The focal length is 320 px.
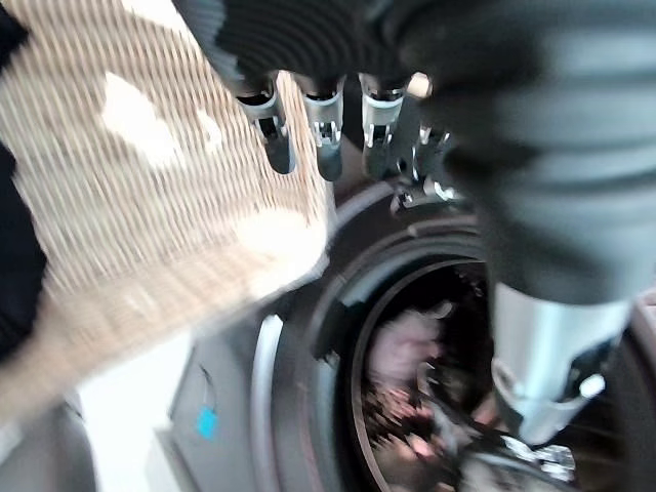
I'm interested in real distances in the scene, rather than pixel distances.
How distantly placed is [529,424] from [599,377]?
0.024 m

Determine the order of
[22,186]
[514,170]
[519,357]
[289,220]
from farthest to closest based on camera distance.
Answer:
[289,220] > [22,186] > [519,357] > [514,170]

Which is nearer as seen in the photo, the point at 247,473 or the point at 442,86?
the point at 442,86

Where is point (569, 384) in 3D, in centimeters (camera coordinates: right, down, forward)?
(5.7, 2.9, 7.9)

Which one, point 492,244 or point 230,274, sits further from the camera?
point 230,274

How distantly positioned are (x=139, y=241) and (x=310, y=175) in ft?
0.475

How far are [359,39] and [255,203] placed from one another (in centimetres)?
25.6

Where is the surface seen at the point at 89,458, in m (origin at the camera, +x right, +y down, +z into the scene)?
(-0.225, 0.178, 0.294)

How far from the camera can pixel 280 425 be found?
0.400m

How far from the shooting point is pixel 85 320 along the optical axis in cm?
21.3

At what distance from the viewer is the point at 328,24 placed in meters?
0.058

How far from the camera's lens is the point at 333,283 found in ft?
1.363

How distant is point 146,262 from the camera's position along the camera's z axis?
0.841 feet

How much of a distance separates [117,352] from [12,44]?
0.598 ft

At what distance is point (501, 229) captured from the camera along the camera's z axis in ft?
0.204

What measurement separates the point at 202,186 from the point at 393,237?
0.211 m

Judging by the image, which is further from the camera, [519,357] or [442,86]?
[519,357]

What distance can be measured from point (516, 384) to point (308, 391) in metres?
0.347

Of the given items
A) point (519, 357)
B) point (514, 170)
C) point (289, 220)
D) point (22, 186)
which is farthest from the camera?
point (289, 220)

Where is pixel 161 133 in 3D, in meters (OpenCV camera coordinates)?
(-0.127, -0.096, 0.237)

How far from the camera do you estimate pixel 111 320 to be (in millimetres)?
216

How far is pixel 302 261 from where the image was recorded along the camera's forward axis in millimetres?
288

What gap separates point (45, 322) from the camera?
20.7 centimetres
